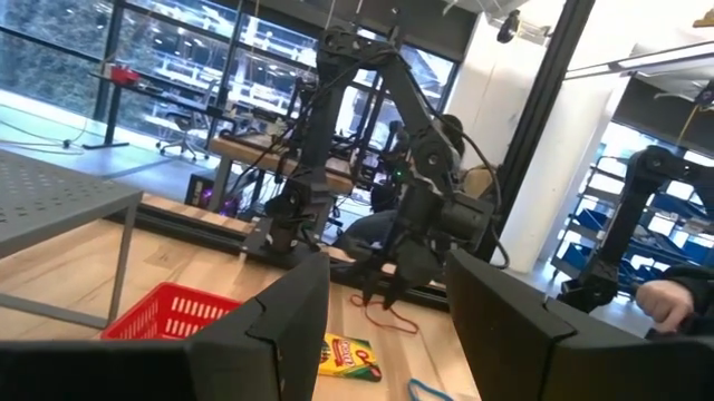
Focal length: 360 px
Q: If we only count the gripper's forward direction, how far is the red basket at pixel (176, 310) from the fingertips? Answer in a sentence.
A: Along where the gripper points, the separation between its tips and the red basket at pixel (176, 310) is 23.0 cm.
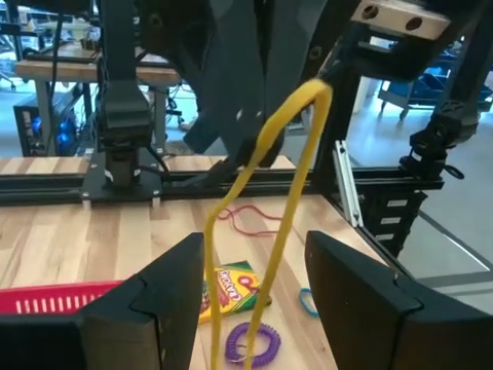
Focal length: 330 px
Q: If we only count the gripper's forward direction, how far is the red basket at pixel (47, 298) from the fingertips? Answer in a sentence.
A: Along where the gripper points, the separation between its tips and the red basket at pixel (47, 298) is 15.2 cm.
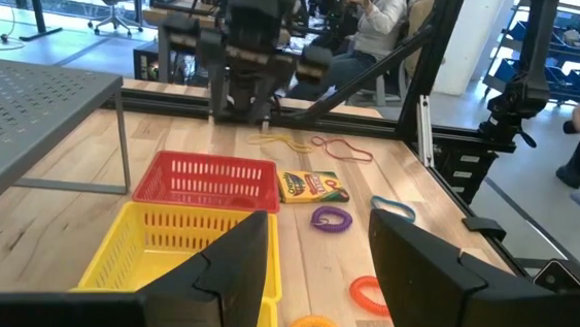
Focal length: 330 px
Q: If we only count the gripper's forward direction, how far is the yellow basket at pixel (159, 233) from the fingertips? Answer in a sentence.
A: Along where the gripper points, the separation between its tips and the yellow basket at pixel (159, 233) is 20.7 cm.
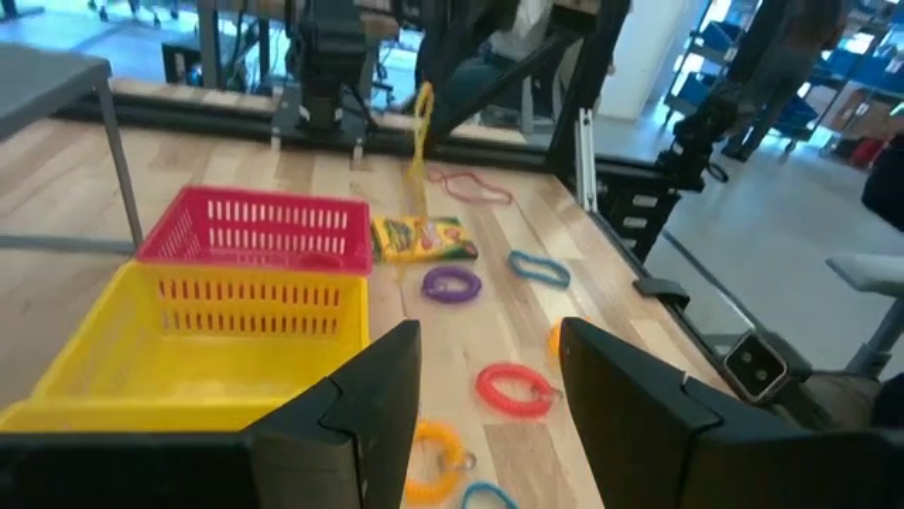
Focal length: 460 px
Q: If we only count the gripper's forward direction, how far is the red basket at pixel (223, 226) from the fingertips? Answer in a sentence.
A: Along where the gripper points, the separation between its tips and the red basket at pixel (223, 226) is 28.6 cm.
